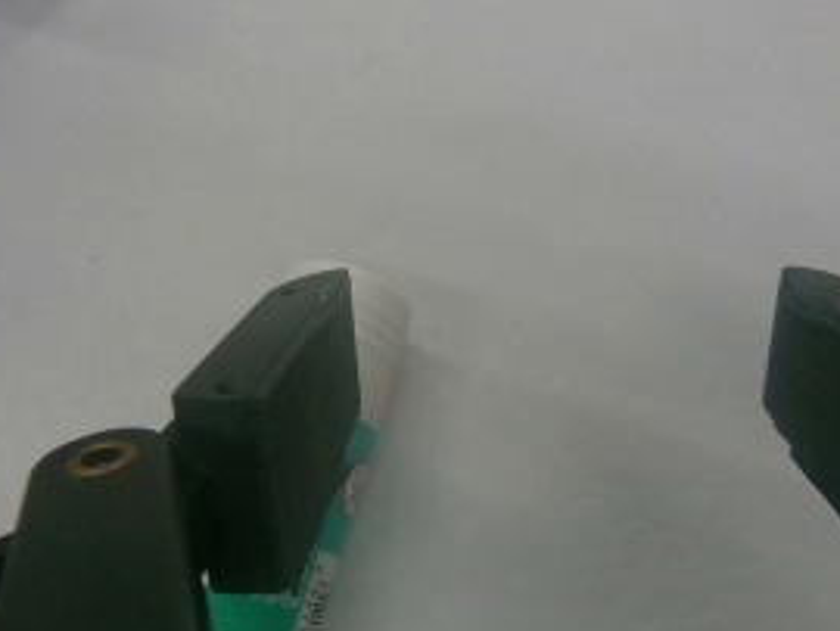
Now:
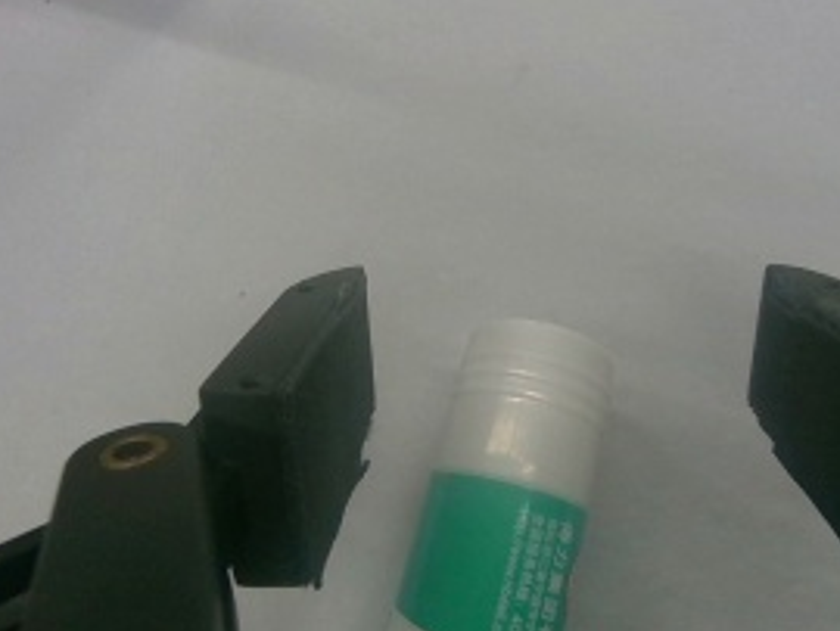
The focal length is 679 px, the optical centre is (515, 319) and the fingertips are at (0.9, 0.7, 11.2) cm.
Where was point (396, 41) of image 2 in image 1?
[254, 35]
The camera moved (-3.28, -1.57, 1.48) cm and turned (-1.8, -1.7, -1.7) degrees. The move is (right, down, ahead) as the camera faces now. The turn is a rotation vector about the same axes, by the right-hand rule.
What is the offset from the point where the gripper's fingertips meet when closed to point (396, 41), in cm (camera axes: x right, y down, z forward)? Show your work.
Match in image 1: (254, 35)
Lens distortion: small
With the camera's turn undone = (254, 35) rotated by (1.8, 1.7, 1.7) degrees = (282, 5)
Shift in x = 282 − 396 = -114 px
Pixels from centre = 282 − 515 = -233 px
Depth = (focal length × move right − pixels from centre × move ahead) ÷ shift = (679 × (-3.28) − (-233) × 1.48) ÷ (-114) = (-2227.12 − (-344.84)) ÷ (-114) = -1882.28 ÷ (-114) = 16.5 cm
Right of the camera = (x − centre x) × depth ÷ focal length = (396 − 515) × 16.5 ÷ 679 = -2.9 cm
Down from the camera = (y − centre y) × depth ÷ focal length = (41 − 319) × 16.5 ÷ 679 = -6.8 cm
Offset = (right, down, depth) − fingertips = (-2.9, -6.8, 16.5) − (0.9, 0.7, 11.2) = (-3.8, -7.5, 5.3) cm
Between the fingers? no
